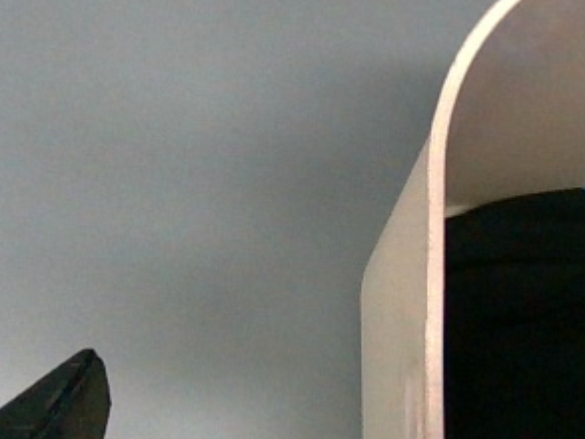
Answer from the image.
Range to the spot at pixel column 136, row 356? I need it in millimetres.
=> 349 millimetres
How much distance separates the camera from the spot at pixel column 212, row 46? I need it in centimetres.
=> 38.4 centimetres
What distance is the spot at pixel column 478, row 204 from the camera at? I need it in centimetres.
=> 34.6 centimetres
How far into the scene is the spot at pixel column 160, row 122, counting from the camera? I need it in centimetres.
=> 37.5 centimetres
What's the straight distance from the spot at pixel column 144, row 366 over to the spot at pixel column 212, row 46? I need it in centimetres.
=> 15.2 centimetres
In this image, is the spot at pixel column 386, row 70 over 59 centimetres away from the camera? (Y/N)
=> N
